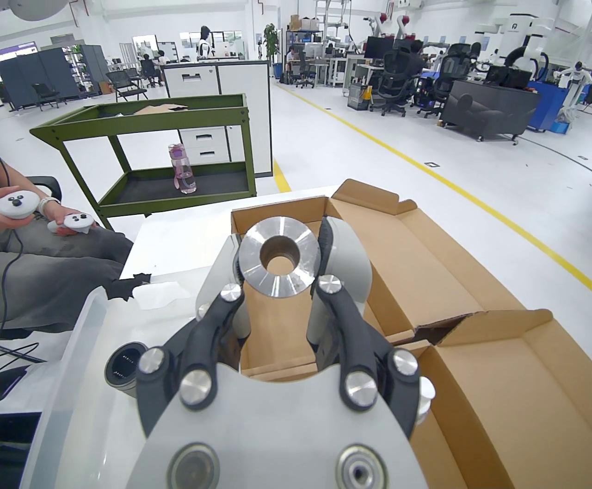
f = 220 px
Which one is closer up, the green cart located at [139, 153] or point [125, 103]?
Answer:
Point [125, 103]
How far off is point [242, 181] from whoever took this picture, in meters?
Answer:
1.1 metres
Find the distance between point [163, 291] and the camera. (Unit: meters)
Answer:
0.3 metres
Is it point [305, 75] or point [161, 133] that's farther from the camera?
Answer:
Point [305, 75]
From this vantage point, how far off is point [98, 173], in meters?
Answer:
2.1 metres
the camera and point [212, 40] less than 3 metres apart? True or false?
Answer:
False
